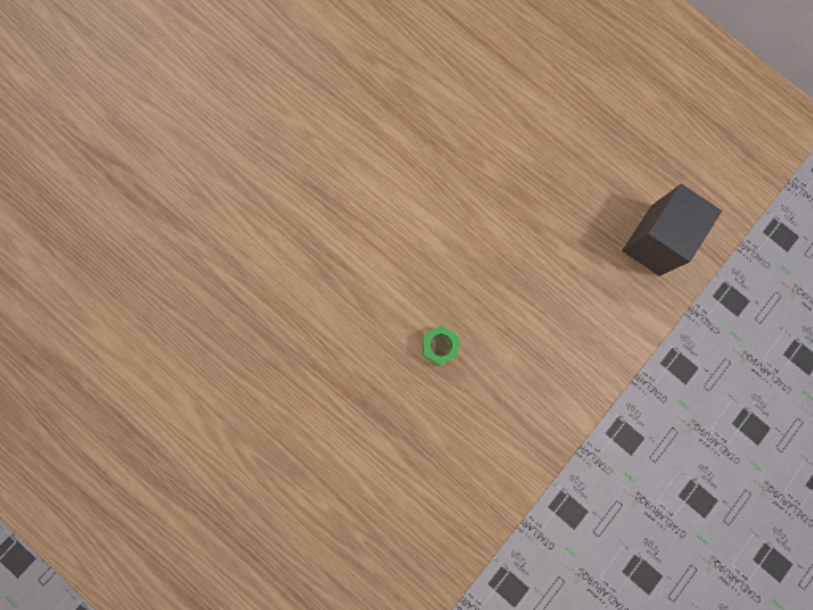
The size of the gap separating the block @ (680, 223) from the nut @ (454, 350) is 18.7 cm.
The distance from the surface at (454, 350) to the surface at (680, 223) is 23.2 cm.
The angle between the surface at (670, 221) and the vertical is 89 degrees.
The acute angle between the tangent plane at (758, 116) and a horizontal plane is 0 degrees.
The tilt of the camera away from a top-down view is 10 degrees.
